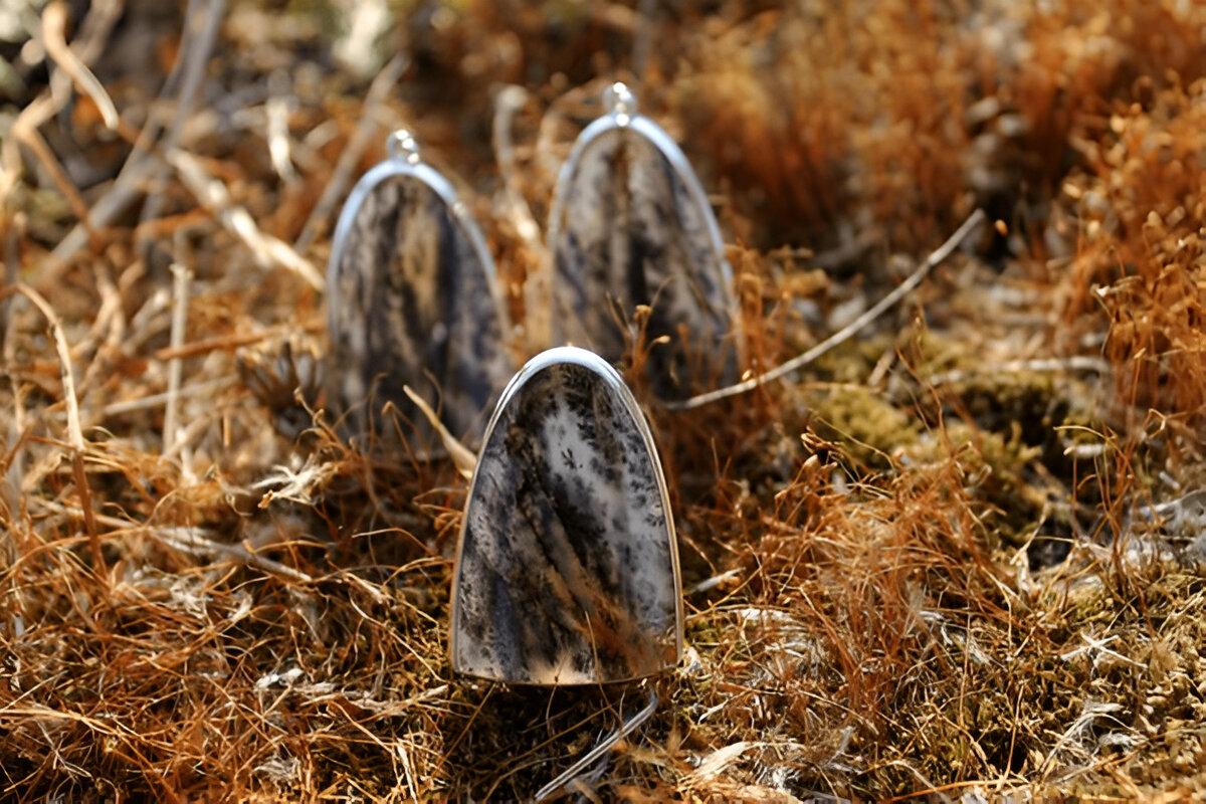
0.3in: is the teardrop gemstone pendant at (566, 536) wider than that? Write 1 for yes and 0 for no.
1
How far off is the thin branch at (844, 331) from whoever took this picture? A rough figure will do.
9in.
